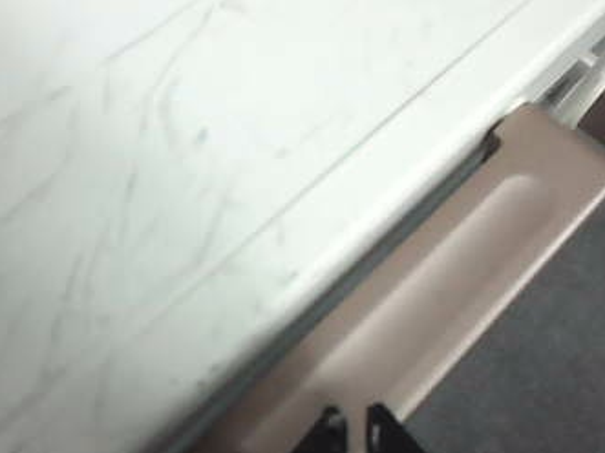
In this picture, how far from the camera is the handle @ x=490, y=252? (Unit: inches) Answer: 6 inches
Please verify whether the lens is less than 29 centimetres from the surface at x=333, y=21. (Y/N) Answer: Y
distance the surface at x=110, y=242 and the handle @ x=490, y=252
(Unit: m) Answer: 0.07 metres
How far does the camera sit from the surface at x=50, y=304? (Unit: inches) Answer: 5 inches
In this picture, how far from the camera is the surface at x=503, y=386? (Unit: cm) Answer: 35 centimetres
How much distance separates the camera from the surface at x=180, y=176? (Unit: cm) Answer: 15 centimetres
